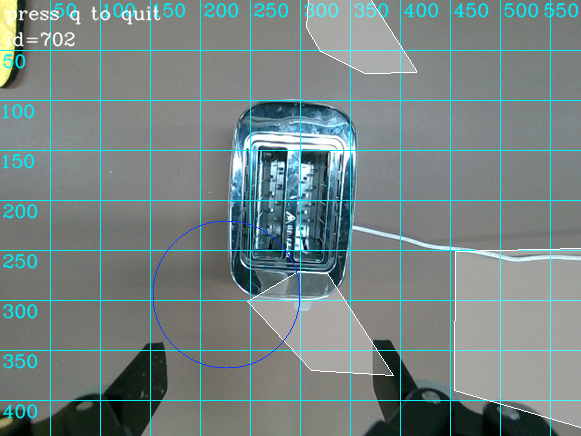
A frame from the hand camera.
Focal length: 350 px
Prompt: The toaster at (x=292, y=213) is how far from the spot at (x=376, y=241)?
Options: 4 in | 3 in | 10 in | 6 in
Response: 10 in

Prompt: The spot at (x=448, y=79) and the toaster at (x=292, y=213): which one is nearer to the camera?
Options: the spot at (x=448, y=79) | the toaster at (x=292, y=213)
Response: the toaster at (x=292, y=213)

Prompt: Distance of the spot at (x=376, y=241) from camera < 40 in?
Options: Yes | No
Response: Yes

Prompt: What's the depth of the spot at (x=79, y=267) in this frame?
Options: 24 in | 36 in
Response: 24 in

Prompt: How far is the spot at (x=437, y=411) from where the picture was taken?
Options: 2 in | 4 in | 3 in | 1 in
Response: 4 in

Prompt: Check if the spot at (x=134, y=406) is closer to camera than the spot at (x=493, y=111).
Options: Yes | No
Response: Yes

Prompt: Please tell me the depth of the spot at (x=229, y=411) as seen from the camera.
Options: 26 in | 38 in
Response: 26 in

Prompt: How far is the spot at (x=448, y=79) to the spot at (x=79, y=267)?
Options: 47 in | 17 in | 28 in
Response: 28 in

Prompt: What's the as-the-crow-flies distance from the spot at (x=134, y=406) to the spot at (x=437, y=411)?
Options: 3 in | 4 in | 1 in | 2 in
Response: 4 in

